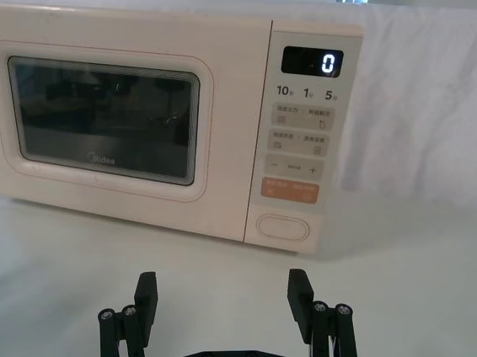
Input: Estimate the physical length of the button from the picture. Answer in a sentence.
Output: The length of the button is about 5.8 cm.
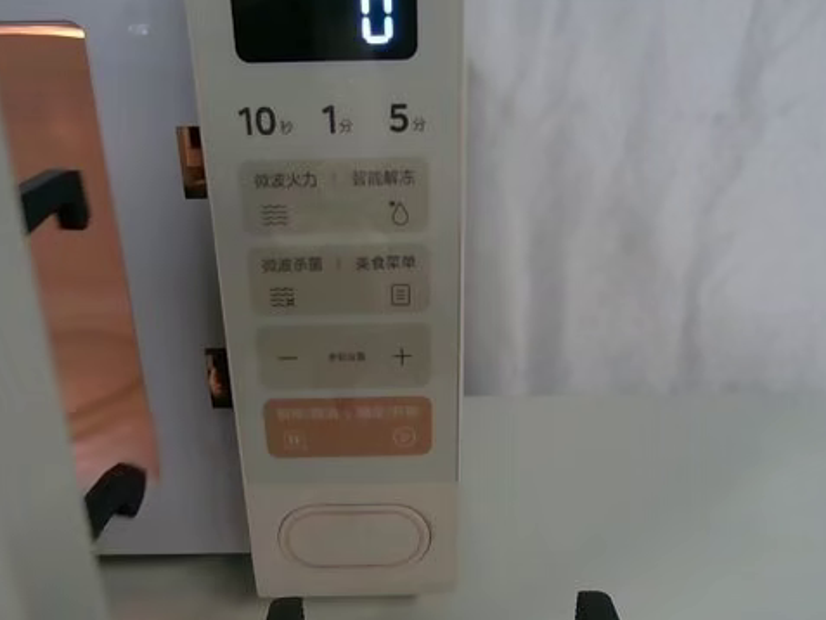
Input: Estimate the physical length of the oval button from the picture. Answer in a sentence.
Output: The length of the oval button is about 5.8 cm.
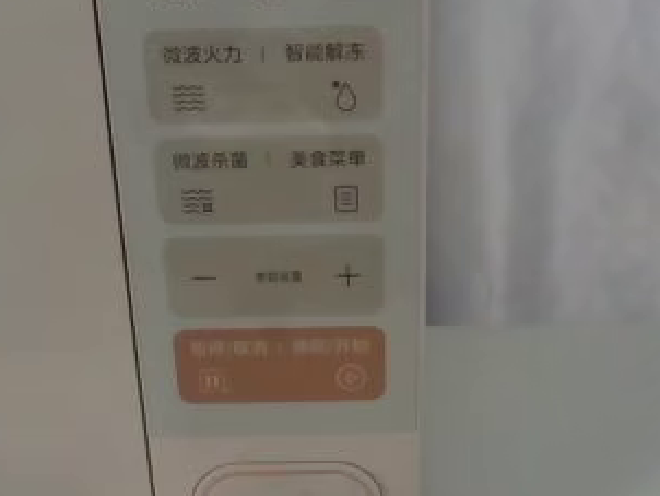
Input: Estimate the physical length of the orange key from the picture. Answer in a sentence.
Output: The length of the orange key is about 5.9 cm.
